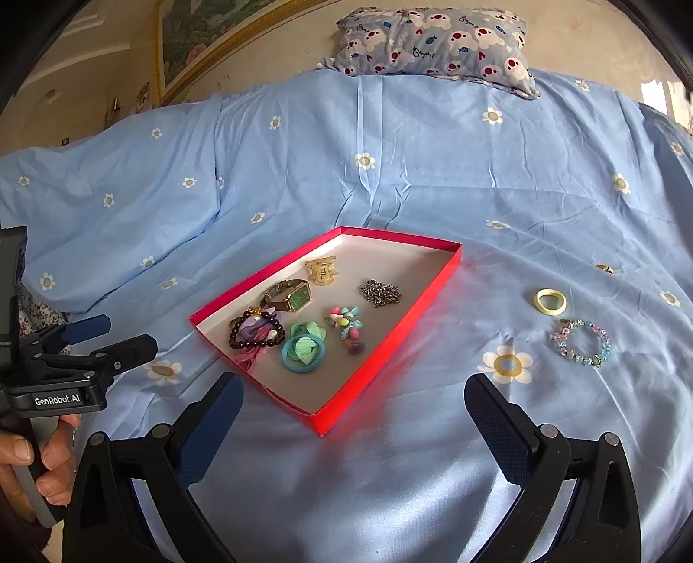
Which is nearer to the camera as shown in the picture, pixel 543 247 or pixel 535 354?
pixel 535 354

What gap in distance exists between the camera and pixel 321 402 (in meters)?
0.19

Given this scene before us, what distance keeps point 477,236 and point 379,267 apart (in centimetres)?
16.9

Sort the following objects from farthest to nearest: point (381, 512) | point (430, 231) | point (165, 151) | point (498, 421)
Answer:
point (165, 151) > point (430, 231) > point (381, 512) > point (498, 421)

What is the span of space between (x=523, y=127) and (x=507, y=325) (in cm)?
49.3

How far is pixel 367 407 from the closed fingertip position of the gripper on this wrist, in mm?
60

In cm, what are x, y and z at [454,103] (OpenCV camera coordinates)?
(23.6, -44.4, 45.9)

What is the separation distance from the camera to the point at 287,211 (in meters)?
0.64

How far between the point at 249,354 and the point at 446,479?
0.19 meters

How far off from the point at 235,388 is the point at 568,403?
0.21m

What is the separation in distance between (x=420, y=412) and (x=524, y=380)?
0.09 meters

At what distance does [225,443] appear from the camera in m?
0.16

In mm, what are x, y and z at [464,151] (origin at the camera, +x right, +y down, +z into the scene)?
(244, -314, 478)

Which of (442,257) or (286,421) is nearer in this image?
(286,421)

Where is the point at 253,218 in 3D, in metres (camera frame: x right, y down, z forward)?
(-0.273, -0.217, 0.678)

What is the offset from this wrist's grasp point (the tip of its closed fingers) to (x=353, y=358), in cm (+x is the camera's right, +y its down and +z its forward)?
(0.0, 1.6, 9.3)

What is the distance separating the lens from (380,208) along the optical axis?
547 mm

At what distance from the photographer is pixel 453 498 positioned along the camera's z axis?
10.1 cm

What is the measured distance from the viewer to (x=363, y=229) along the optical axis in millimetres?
414

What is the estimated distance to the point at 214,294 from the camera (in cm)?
33.9

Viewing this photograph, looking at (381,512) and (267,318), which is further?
(267,318)

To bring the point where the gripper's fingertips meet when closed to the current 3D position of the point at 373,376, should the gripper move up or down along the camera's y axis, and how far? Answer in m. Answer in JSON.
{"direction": "down", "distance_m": 0.024}

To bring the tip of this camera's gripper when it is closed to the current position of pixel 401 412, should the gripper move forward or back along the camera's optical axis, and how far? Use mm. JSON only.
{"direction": "forward", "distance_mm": 33}

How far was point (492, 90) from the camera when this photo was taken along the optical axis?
1.359 feet

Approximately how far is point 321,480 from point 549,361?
0.639 feet

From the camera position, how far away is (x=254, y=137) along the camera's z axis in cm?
67.6

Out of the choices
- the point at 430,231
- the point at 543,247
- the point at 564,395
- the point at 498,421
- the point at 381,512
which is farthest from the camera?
the point at 430,231
